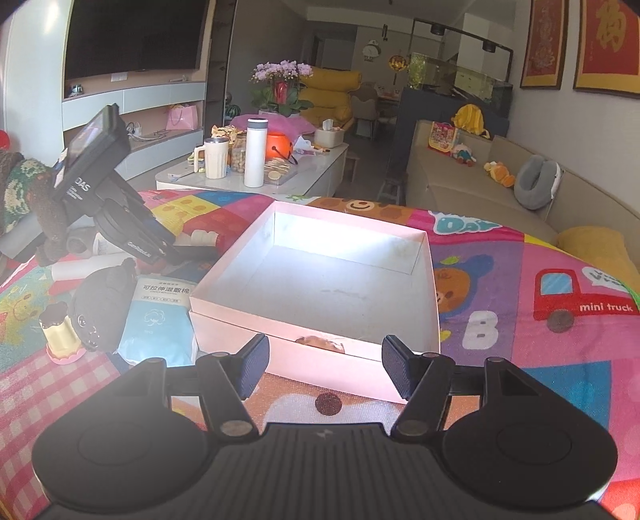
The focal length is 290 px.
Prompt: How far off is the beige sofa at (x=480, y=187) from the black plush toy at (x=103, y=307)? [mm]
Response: 1502

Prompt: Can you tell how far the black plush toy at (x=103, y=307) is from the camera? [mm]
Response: 196

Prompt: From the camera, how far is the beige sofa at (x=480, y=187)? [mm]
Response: 1283

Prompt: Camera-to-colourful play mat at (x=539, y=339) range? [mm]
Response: 210

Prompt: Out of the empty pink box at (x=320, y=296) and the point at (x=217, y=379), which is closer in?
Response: point at (x=217, y=379)

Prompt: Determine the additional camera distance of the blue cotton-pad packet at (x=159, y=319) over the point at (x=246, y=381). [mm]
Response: 122

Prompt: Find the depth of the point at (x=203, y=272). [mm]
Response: 343

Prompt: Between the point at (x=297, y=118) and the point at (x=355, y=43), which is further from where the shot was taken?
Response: point at (x=355, y=43)

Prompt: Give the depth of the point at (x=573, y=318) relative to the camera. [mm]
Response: 197

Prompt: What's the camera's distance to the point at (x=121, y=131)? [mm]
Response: 185

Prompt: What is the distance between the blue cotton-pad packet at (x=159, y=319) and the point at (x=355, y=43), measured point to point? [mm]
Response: 6311

